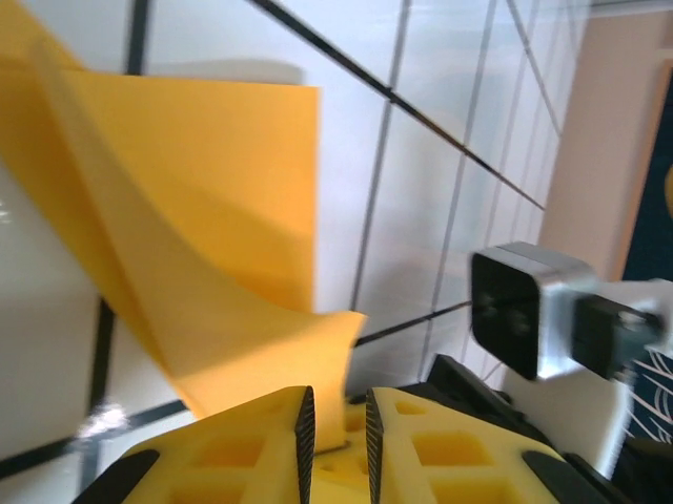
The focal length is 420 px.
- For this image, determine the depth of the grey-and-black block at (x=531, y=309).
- 0.138 metres
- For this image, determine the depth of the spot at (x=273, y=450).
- 0.064 metres
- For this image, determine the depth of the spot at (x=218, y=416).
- 0.075 metres
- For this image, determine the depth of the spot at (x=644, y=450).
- 0.188 metres
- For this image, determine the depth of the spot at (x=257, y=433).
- 0.071 metres
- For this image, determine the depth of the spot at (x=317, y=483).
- 0.127 metres
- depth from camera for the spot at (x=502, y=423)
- 0.155 metres
